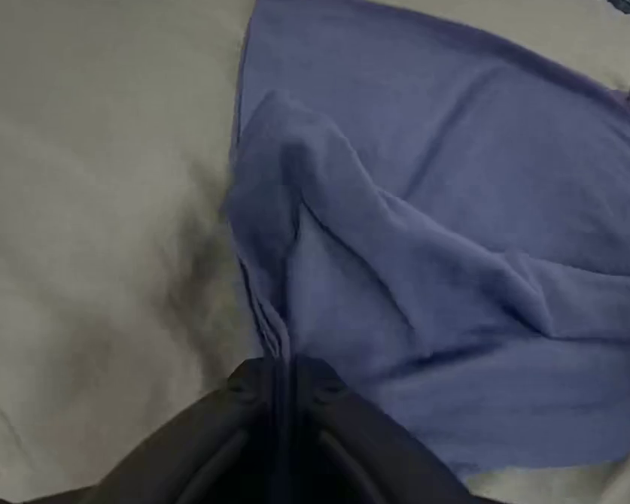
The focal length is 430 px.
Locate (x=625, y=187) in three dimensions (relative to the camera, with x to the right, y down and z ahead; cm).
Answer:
(24.4, -4.1, 27.8)

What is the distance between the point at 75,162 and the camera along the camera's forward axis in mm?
186

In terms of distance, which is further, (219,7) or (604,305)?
(219,7)

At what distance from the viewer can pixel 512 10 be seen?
462 mm

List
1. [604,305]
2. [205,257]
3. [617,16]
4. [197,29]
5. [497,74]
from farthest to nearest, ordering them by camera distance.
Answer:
[617,16]
[497,74]
[197,29]
[604,305]
[205,257]

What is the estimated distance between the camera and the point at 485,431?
181 millimetres

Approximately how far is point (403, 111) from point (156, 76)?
6.16 inches

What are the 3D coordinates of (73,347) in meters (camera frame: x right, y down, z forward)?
(-0.094, 0.041, 0.150)

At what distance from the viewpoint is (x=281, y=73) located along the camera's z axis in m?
0.252

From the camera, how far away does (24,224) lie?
6.47 inches

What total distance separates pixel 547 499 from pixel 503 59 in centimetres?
32.4

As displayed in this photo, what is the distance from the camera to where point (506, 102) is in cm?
29.1

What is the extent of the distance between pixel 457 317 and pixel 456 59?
0.694 feet

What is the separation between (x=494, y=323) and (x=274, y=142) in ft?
0.474

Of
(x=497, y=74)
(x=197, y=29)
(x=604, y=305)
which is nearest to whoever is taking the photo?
(x=604, y=305)

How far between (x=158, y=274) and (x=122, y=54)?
15.6 centimetres

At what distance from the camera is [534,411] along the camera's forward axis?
188 mm

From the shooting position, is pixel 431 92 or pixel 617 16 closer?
pixel 431 92

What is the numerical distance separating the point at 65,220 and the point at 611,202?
1.140ft

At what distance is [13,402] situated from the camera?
132mm

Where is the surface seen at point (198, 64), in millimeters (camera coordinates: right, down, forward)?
(-73, -116, 242)

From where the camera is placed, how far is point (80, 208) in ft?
0.576

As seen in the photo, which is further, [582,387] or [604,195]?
[604,195]
